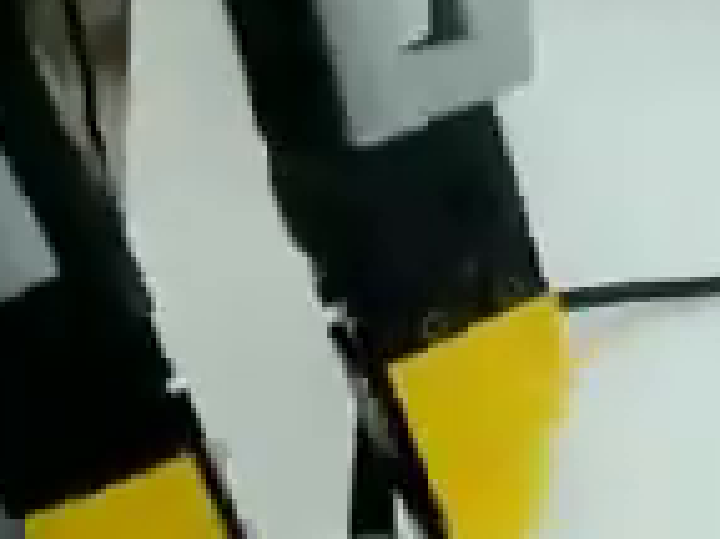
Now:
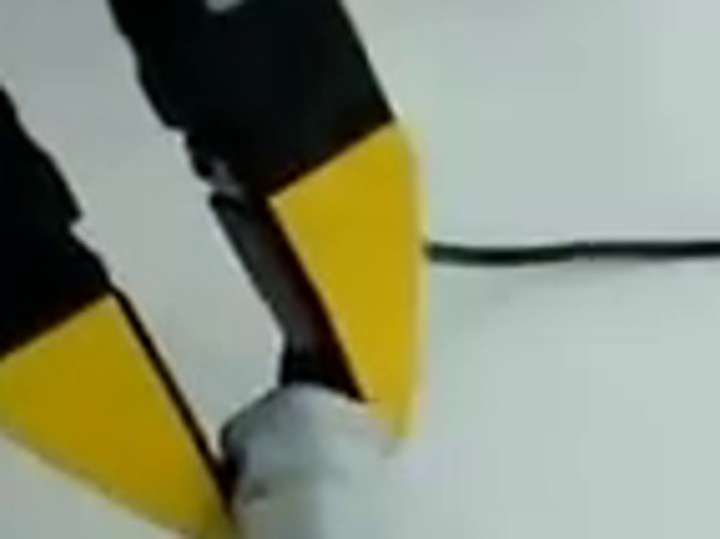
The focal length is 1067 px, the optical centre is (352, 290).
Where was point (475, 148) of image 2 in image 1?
[661, 140]
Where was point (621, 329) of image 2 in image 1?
out of view
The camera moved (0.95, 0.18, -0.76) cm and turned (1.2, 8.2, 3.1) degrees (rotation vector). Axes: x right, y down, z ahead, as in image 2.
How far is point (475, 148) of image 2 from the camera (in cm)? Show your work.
Match in image 1: (661, 140)
Lens distortion: too large to triangulate
Depth ≈ 41.6 cm
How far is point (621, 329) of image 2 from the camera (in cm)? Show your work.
Match in image 1: out of view, so can't triangulate
Depth ≈ 36.5 cm
